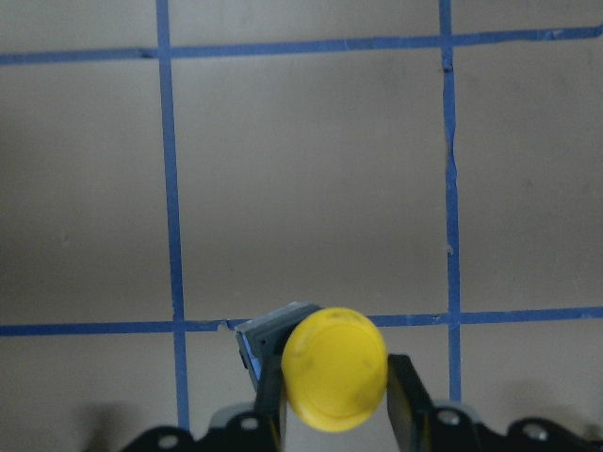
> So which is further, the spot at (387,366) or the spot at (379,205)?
spot at (379,205)
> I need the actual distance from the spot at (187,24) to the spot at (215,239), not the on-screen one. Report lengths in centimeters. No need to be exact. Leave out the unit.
19
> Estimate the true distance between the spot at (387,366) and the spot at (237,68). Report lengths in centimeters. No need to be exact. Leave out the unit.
30
